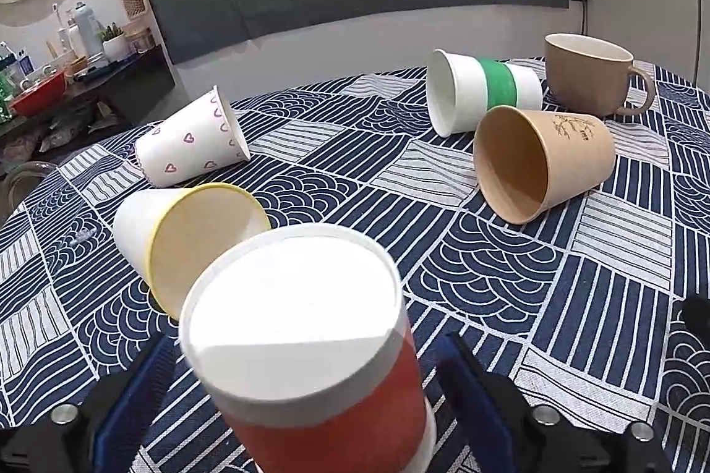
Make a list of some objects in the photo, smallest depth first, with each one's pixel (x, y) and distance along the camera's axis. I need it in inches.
- brown paper cup: [528, 163], 8.6 in
- white green striped cup: [461, 89], 10.0 in
- beige mug: [585, 75], 10.1 in
- white cup pink hearts: [206, 135], 11.8 in
- red bowl: [34, 101], 29.5 in
- brown chair: [21, 180], 29.7 in

